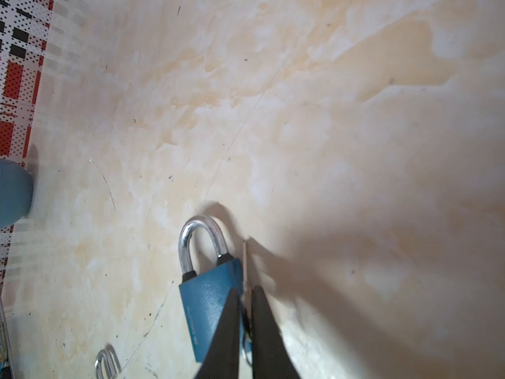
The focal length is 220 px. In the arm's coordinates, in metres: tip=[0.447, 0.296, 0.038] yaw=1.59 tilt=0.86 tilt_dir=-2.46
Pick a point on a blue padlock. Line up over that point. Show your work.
Blue padlock: pixel (203, 290)
Spot straight below the gripper: (267, 288)
Gap right in the image: about -0.029 m
Gap up in the image: about -0.001 m
Image right, in the arm's axes = (cos(yaw), sin(yaw)) = (cos(1.59), sin(1.59)) = (-0.019, 1.000)
Image up, in the arm's axes = (-sin(yaw), cos(yaw)) = (-1.000, -0.019)
Move = gap right * image right + gap up * image up = -0.029 * (-0.019, 1.000) + (-0.001) * (-1.000, -0.019) = (0.002, -0.029) m
Target = tip + move = (0.447, 0.296) + (0.002, -0.029) = (0.449, 0.267) m
Distance to move = sqrt(0.002^2 + (-0.029)^2) = 0.029 m
Lined up before the move (within 0.02 m)? 0.029 >= 0.02, so no
